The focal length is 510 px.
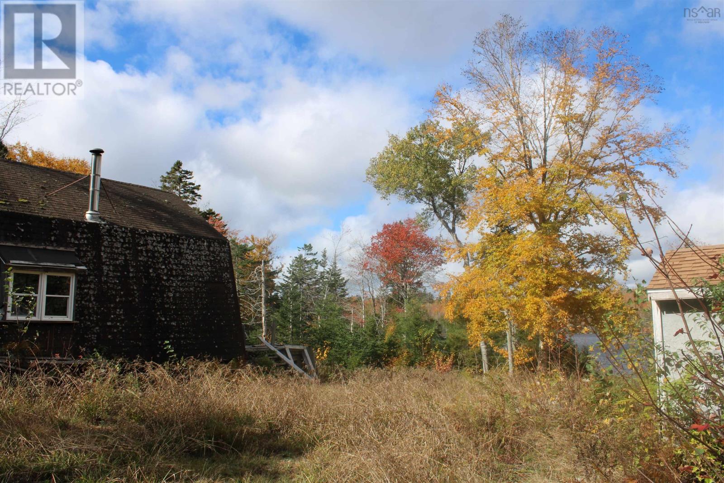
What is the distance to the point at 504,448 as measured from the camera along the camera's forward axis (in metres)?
8.11

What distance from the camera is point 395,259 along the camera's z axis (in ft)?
125

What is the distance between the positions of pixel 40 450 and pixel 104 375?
3586 millimetres

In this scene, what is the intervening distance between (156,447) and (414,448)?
366cm

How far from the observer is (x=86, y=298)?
13531 mm

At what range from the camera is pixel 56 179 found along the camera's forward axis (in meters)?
15.8

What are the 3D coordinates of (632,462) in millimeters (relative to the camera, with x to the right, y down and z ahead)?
(3188, 2605, 6035)

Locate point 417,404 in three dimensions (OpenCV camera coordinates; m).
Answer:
(0.94, 2.77, 8.73)

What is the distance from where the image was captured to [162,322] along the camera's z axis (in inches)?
590

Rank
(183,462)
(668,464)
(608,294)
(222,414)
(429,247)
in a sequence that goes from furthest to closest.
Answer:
(429,247), (608,294), (222,414), (183,462), (668,464)

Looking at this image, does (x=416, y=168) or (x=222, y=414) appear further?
(x=416, y=168)

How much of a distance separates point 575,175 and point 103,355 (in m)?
16.5

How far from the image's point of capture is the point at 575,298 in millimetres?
17484

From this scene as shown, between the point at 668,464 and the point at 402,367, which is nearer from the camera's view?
the point at 668,464

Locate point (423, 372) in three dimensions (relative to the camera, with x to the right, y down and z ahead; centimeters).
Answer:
(199, 421, 1648)

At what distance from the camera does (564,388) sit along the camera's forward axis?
873 cm

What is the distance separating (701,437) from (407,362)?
18.7 metres

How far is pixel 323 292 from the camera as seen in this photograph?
4259 cm

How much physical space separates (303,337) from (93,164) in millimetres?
14352

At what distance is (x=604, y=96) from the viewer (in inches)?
773

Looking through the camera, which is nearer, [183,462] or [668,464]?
[668,464]

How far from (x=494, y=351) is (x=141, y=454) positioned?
2077 centimetres

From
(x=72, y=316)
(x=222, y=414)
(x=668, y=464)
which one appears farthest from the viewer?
(x=72, y=316)
